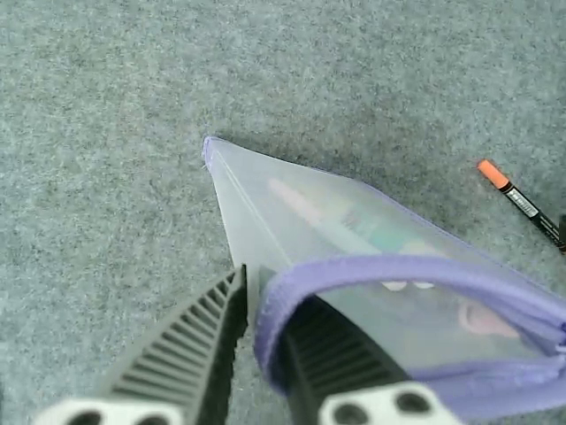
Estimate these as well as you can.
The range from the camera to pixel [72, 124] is 290 mm.
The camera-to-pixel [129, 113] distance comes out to 297 mm.
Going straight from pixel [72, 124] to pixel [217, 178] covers 112 mm.
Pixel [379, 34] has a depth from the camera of 333 mm.
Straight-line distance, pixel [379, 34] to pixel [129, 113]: 211 mm.
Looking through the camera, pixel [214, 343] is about 94 mm away.
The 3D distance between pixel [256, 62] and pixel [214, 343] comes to 267 mm.
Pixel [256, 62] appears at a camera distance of 315 mm.
